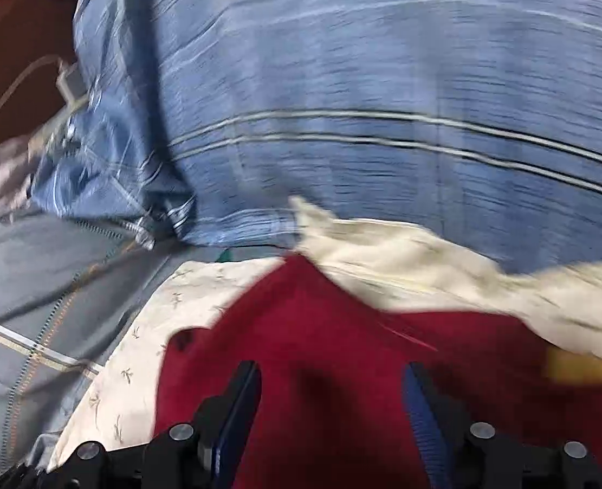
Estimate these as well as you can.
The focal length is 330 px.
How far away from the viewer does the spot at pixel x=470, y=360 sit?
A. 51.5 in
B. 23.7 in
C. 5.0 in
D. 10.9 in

C.

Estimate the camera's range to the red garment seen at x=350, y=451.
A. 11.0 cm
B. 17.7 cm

A.

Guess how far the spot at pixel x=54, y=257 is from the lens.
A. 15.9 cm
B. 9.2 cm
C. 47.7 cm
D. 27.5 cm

D.

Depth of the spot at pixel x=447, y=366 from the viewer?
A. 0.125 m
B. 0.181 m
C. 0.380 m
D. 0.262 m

A.

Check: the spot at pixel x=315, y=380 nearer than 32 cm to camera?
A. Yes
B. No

A.

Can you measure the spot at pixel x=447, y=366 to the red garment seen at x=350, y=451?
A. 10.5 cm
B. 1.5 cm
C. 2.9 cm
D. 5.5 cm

D.

